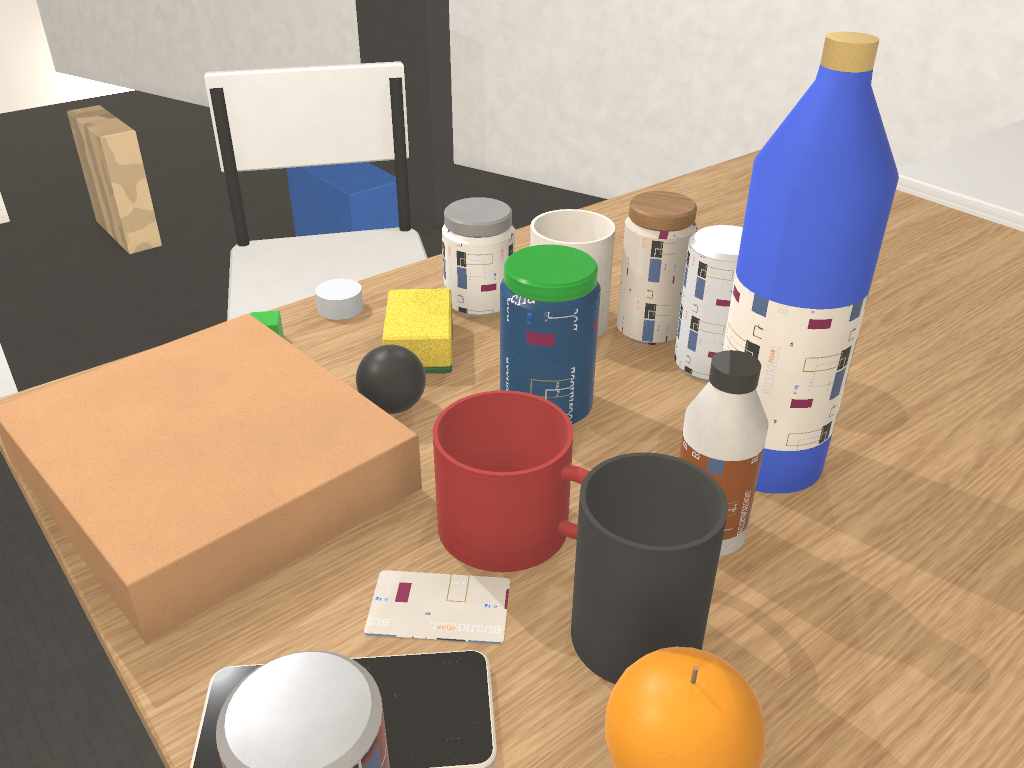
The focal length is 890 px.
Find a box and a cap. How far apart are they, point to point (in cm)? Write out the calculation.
Box: pixel (205, 466), depth ≈ 59.8 cm
Cap: pixel (339, 299), depth ≈ 85.2 cm
Difference in the image plane ≈ 14.2 cm
Depth difference = 85.2 - 59.8 = 25.4 cm
Total distance = √(difference in the image plane² + depth difference²) = √(14.2² + 25.4²) = 29.1 cm
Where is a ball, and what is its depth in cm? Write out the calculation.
Position in the image: (391, 378)
Opposite edges: (364, 357), (420, 397)
Size in the image = √((420 - 364)² + (397 - 357)²) = 69 px
True size ≈ 5.5 cm
Distance = focal length · true size / size in the image = 890 · 5.5 / 69 = 70.9 cm
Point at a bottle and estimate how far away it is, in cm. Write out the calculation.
Position in the image: (729, 436)
Opposite edges: (681, 443), (761, 459)
Size in the image = √((761 - 681)² + (459 - 443)²) = 82 px
True size ≈ 5.1 cm
Distance = focal length · true size / size in the image = 890 · 5.1 / 82 = 55.4 cm
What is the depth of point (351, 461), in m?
0.603
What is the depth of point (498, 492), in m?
0.550
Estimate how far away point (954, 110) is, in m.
2.728
